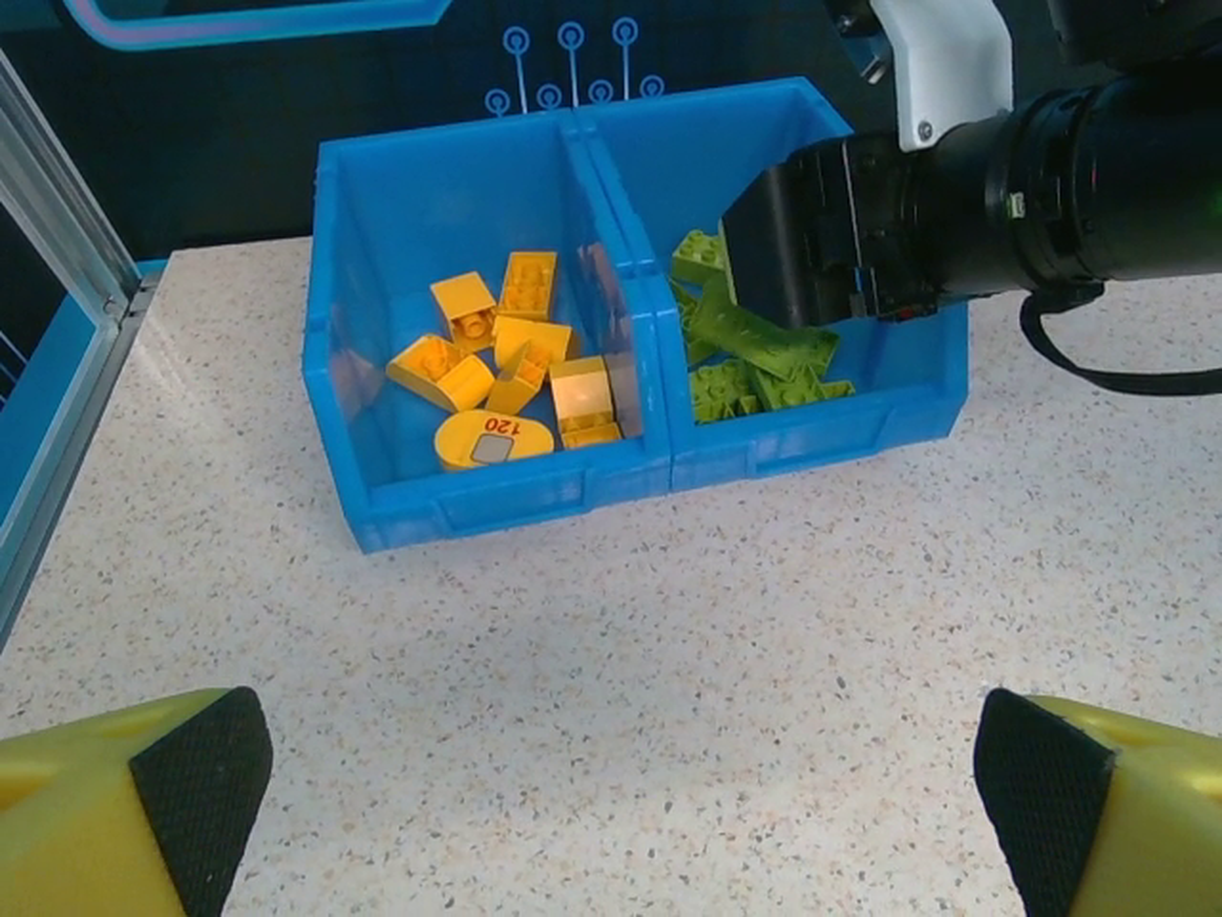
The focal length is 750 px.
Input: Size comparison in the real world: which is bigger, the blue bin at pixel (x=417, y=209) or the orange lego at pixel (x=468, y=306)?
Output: the blue bin
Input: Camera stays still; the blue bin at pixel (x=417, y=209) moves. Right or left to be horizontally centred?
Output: right
